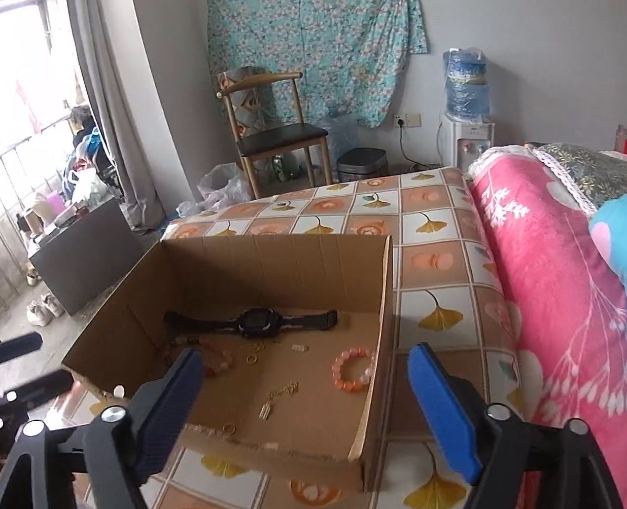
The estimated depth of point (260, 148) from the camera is 132 centimeters.
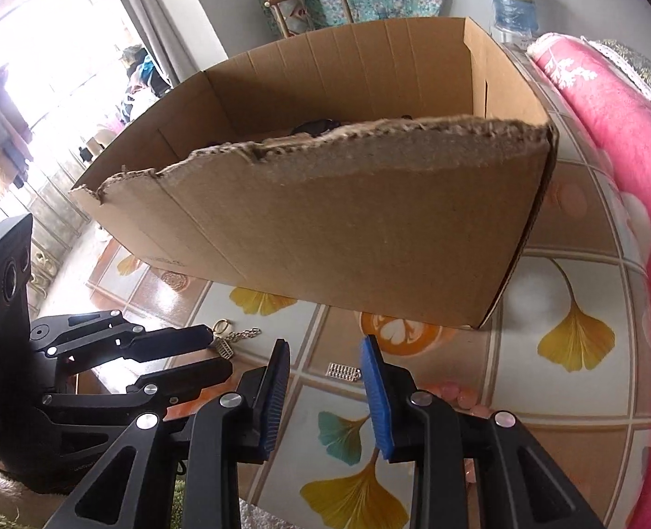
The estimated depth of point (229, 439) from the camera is 6 centimeters.
